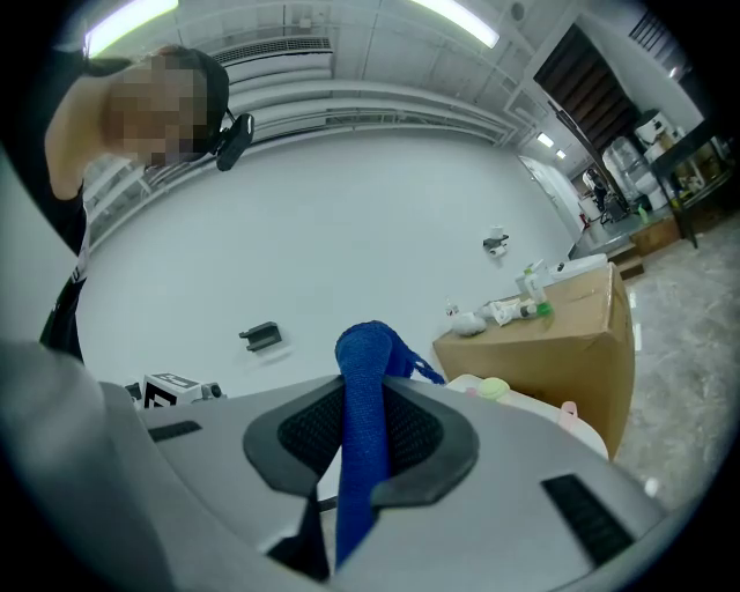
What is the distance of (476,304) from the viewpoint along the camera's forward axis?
1.10 metres

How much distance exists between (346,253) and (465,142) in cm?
257.2

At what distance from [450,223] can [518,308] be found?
0.89m

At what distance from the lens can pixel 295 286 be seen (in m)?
0.92

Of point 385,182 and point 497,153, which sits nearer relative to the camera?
point 385,182

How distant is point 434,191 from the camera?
52.82 inches

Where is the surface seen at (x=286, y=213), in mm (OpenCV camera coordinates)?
(-535, -511, 1037)

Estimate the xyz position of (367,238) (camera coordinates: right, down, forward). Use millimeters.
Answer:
(-1, -330, 1081)

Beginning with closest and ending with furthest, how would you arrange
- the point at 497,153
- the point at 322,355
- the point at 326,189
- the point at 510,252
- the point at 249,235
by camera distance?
the point at 322,355
the point at 249,235
the point at 326,189
the point at 510,252
the point at 497,153

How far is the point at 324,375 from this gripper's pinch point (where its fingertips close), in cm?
83.0

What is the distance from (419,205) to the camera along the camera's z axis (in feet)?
4.11

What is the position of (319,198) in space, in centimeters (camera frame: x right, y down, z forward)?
(-33.2, -64.6, 111.4)

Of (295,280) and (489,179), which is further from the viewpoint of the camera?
(489,179)

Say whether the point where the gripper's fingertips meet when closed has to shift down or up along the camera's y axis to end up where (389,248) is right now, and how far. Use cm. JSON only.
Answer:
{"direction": "up", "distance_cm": 32.6}

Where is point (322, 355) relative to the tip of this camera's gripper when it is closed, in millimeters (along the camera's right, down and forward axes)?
(-224, 278, 739)

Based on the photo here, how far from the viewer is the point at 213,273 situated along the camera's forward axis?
84.9cm

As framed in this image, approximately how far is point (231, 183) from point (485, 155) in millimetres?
3086

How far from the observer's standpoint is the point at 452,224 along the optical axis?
1.26 m

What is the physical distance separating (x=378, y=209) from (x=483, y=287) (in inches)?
37.51

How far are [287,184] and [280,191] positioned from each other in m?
0.08

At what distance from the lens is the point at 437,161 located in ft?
4.96

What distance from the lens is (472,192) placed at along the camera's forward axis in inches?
57.63

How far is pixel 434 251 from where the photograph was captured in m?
1.15

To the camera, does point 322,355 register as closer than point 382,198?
Yes

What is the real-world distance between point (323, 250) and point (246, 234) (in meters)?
0.52

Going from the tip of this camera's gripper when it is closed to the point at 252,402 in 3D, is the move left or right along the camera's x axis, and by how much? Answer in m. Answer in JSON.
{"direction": "left", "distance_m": 0.044}

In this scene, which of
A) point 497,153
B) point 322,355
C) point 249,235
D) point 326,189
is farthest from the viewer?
point 497,153
